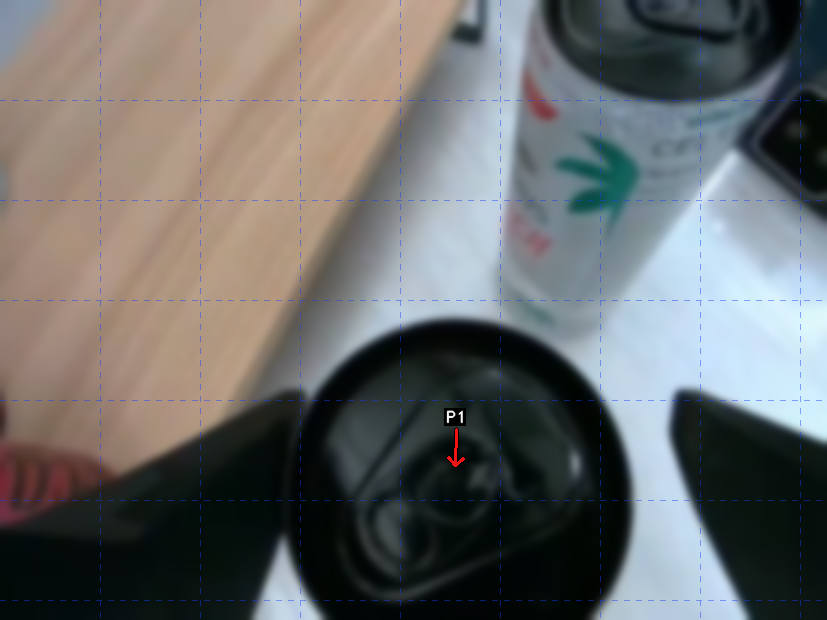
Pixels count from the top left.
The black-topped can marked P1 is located 19 millimeters from the end effector's fingertips.
